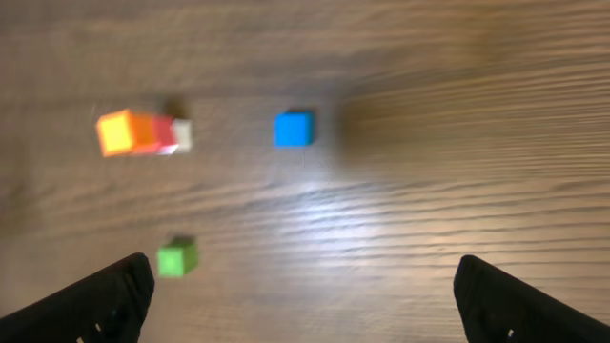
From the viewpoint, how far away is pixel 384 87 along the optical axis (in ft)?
0.844

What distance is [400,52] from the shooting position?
252 mm

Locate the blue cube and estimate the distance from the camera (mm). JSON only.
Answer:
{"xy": [293, 129], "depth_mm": 250}

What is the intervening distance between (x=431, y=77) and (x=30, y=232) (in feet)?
1.485

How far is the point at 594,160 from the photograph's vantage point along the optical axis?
0.233m

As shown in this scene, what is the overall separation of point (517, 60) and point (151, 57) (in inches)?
12.49

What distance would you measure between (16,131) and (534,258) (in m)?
0.524

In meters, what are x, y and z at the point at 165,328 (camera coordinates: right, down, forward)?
(-0.148, 0.164, 0.331)

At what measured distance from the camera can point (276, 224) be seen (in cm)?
29.1

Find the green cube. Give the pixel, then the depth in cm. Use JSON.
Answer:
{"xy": [176, 257], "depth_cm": 28.7}

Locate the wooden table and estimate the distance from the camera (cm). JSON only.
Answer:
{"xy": [496, 171], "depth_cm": 24.7}

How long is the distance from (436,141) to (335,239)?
0.119 metres

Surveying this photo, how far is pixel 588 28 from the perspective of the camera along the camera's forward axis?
0.741 feet

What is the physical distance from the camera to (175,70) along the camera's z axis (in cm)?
29.5

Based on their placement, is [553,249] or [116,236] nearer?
[553,249]

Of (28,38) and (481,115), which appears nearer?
(481,115)

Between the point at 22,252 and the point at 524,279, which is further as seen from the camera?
the point at 22,252

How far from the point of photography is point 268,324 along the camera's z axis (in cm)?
30.4

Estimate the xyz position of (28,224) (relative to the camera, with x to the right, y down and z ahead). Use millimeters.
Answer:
(-315, 57, 354)

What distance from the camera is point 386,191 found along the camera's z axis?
0.874 feet
